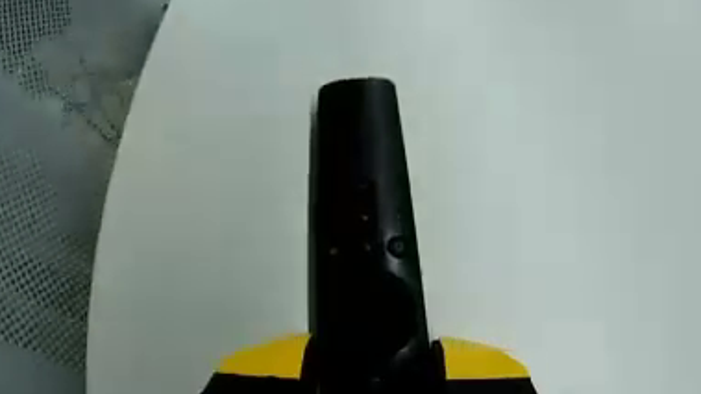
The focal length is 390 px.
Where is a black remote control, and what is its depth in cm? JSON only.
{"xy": [365, 267], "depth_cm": 12.5}
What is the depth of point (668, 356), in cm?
11.1
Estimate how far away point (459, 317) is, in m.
0.135
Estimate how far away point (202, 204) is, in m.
0.168
